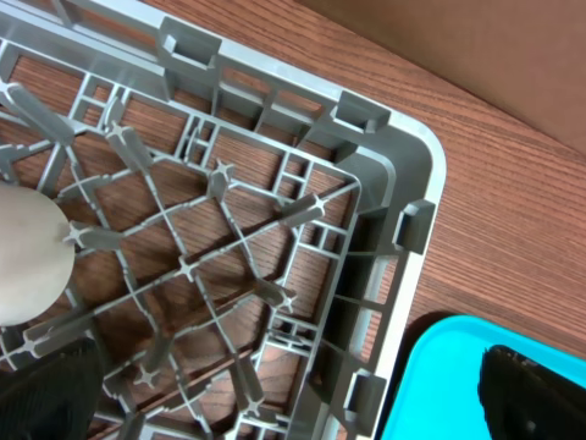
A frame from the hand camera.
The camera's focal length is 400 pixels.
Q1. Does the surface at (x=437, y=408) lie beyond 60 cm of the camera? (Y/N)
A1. N

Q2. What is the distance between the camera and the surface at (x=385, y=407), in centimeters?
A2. It's 29.9 cm away.

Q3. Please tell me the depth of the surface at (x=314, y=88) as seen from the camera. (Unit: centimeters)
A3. Maybe 20.4 cm.

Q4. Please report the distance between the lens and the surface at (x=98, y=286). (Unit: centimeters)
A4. It's 26.3 cm away.

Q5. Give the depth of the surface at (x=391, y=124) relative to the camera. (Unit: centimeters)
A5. Approximately 21.2 cm.

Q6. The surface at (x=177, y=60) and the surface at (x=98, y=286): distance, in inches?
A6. 6.1 in

